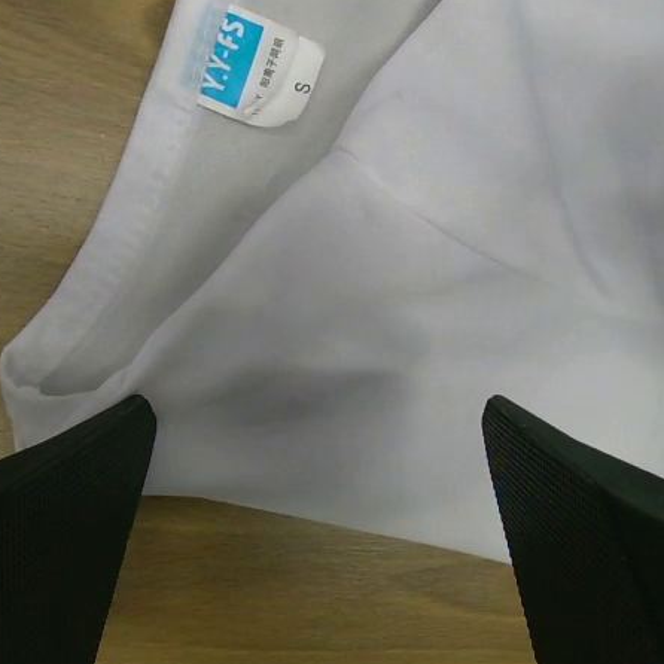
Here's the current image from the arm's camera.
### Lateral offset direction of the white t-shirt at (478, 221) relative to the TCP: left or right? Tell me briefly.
Right, that's it.

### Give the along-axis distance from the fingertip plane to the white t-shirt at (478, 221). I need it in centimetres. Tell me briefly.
5.7cm.

